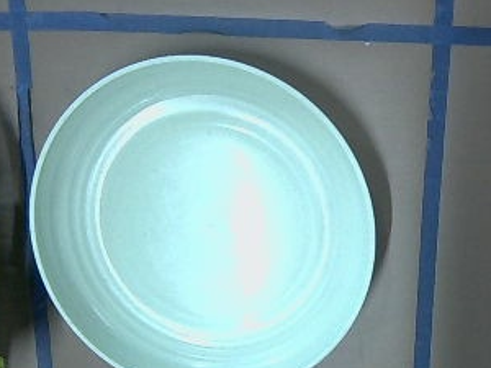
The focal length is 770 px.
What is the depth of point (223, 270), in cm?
44.8
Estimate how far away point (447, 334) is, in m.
0.455
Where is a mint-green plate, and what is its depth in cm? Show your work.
Pixel: (203, 224)
Edges: (30, 227), (375, 227)
Size in the image = 375 − 30 = 345 px
Real size ≈ 19.5 cm
Distance from the camera = focal length × real size / size in the image = 770 × 19.5 / 345 = 43.5 cm
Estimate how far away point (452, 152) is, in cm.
42.6
